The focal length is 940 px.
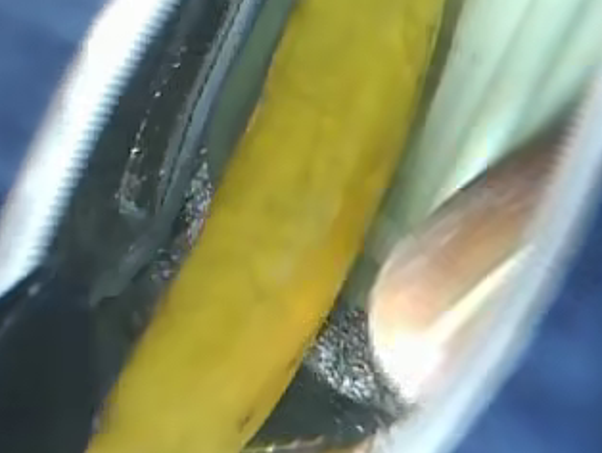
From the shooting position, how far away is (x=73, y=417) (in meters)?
0.117

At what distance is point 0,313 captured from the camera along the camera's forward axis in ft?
0.338

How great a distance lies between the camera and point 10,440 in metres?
0.100

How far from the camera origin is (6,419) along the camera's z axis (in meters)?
0.098

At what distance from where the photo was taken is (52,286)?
10.9 centimetres
